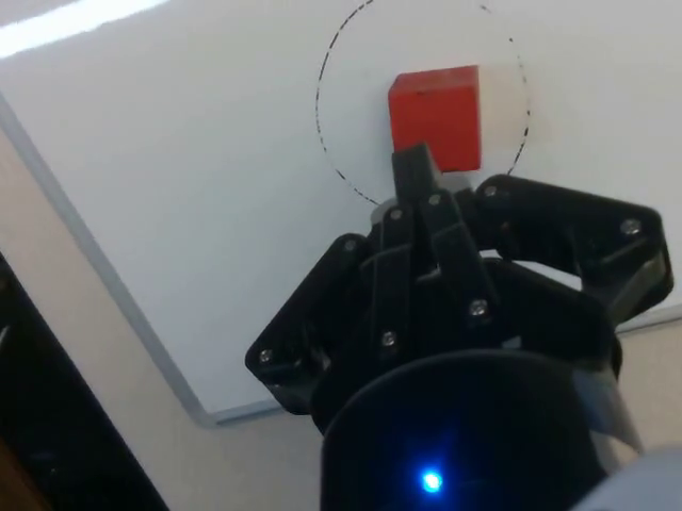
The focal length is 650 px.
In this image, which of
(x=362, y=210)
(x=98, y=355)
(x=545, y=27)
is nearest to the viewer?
(x=545, y=27)

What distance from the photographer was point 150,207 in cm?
48.8

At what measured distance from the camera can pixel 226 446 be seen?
23.52 inches

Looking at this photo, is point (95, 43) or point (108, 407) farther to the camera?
point (108, 407)

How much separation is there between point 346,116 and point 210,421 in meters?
0.314

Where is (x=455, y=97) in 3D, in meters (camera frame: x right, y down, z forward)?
(0.059, -0.090, 0.343)

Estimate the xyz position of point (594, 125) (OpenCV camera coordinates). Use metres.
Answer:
(0.149, -0.084, 0.387)

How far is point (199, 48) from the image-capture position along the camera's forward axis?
1.376 feet

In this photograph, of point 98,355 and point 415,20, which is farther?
point 98,355

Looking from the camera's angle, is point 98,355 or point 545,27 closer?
point 545,27

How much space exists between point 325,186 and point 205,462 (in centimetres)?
31.6

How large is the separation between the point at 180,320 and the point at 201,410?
96 millimetres

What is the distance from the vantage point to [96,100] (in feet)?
1.493

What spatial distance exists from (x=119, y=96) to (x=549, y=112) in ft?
0.932

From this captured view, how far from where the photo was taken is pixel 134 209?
49.2 centimetres

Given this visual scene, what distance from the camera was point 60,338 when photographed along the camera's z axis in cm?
57.9

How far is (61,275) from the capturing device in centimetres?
54.1

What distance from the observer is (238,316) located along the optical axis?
1.706ft

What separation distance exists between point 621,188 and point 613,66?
7.5 cm

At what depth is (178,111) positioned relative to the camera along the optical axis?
1.457ft

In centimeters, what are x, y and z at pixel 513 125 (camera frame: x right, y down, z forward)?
(10.4, -8.7, 39.8)

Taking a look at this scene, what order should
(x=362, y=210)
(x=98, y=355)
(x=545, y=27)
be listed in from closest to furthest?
(x=545, y=27)
(x=362, y=210)
(x=98, y=355)

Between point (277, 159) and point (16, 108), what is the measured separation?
0.648 ft
